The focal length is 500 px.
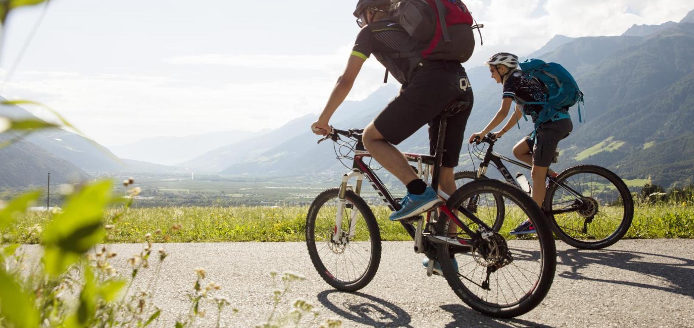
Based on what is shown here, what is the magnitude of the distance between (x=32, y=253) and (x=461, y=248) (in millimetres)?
4109

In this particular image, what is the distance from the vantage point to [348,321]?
3450mm

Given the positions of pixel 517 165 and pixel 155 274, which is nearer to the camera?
pixel 155 274

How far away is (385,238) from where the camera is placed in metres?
6.98

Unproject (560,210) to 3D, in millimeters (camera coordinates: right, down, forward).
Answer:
(2730, 591, 6552)

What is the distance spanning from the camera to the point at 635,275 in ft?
15.1

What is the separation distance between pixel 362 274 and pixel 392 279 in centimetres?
34

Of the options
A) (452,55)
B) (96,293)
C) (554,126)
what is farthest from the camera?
(554,126)

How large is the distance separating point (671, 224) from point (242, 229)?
5.98 metres

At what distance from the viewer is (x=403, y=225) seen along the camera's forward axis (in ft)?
13.9

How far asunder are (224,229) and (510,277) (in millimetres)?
4620

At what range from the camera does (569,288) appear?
4176 mm

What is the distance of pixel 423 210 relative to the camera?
3857mm

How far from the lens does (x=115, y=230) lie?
2452 millimetres

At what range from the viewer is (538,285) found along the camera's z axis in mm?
3342

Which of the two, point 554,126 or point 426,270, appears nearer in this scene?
point 426,270

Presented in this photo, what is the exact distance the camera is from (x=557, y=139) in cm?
627

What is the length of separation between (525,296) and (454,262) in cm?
62

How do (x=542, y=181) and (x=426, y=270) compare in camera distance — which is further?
(x=542, y=181)

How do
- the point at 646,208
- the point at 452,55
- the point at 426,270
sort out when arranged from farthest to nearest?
the point at 646,208
the point at 426,270
the point at 452,55

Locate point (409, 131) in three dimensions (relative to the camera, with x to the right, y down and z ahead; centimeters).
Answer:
(50, -26, 403)

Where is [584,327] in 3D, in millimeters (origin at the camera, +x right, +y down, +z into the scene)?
(1504, 1036, 3257)

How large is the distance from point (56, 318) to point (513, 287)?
133 inches
